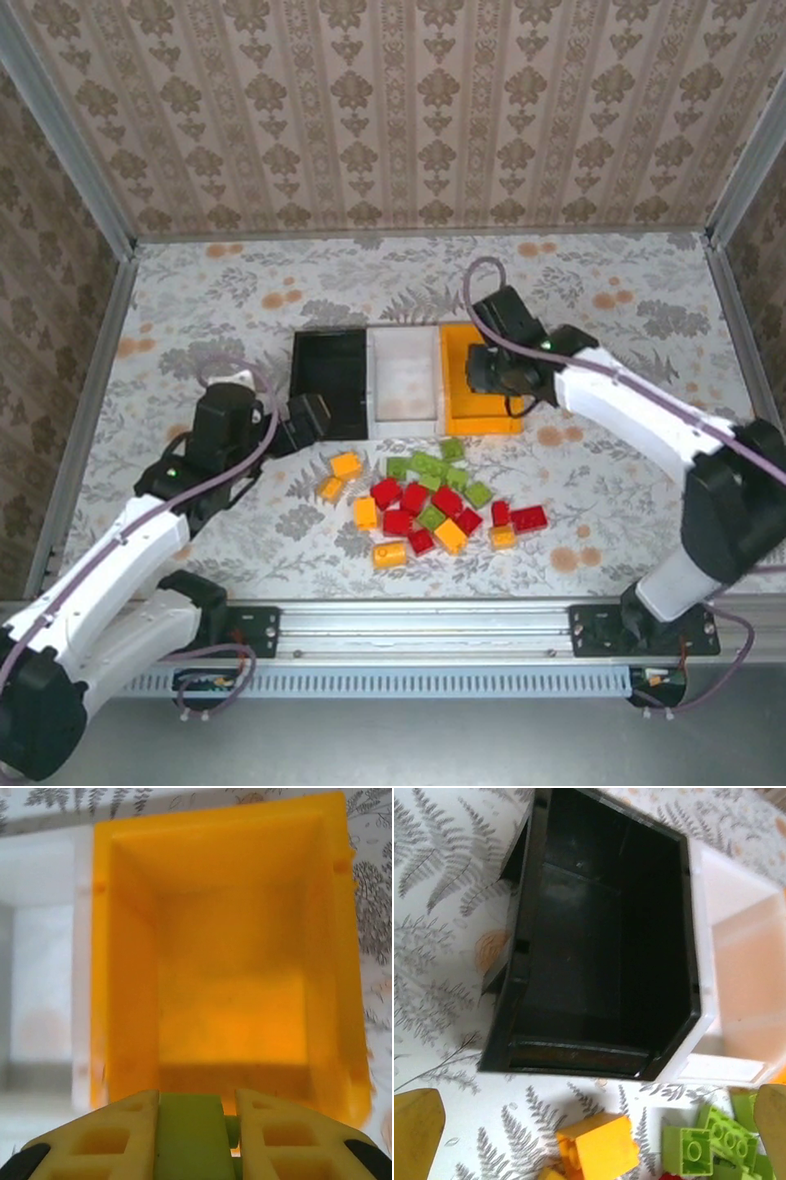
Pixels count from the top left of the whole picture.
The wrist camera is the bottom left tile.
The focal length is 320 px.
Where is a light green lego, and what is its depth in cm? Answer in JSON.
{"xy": [188, 1141], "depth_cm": 6.5}
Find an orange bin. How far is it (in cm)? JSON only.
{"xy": [120, 976], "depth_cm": 16.5}
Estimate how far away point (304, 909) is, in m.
0.20
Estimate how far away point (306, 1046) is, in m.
0.20
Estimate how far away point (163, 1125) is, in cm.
7.0
